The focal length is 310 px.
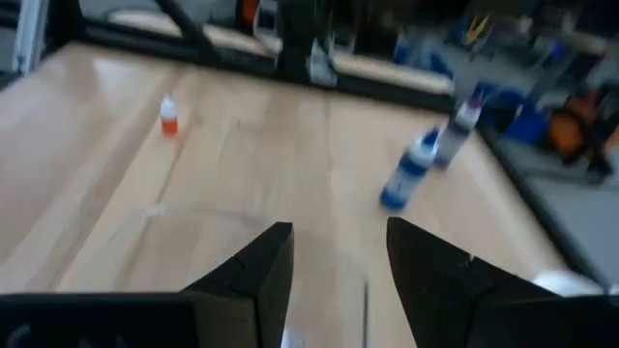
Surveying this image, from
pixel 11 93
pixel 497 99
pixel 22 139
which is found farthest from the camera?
pixel 497 99

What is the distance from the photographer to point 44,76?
16.00 inches

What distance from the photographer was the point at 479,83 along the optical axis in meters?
2.563

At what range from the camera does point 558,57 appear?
2422 millimetres

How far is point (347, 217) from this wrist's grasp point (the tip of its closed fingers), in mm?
244

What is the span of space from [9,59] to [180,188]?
327 mm

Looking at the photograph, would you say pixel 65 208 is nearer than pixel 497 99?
Yes

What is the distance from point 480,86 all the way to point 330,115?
2.508 m

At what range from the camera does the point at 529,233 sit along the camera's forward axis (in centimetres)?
39.8

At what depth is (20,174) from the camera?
29.5 centimetres

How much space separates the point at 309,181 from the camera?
14.86 inches

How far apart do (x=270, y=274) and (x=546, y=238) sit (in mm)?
459

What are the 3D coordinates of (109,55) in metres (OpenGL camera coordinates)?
(-0.312, 0.186, -0.477)

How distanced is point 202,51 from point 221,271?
0.516 metres

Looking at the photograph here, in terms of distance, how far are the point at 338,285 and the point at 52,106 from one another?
390 millimetres

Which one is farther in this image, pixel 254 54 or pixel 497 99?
pixel 497 99

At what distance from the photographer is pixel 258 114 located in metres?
0.453

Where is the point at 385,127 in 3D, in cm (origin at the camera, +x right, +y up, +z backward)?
(11.9, 7.9, -50.7)

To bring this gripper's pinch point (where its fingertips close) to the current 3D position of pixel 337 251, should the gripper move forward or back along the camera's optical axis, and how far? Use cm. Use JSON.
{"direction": "forward", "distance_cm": 20.4}

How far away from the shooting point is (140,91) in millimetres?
429

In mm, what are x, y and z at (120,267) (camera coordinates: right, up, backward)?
(-158, -75, -254)

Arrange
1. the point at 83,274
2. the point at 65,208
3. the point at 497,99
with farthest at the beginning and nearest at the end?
1. the point at 497,99
2. the point at 65,208
3. the point at 83,274

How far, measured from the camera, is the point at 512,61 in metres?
3.465

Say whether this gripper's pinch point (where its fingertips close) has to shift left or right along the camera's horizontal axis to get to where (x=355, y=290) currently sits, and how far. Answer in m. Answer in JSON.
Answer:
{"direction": "right", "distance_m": 0.029}

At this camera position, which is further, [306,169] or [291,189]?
[306,169]

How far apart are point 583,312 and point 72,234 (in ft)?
1.085

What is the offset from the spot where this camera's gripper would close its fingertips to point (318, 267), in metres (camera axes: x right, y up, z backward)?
(-0.005, -0.068, -0.187)
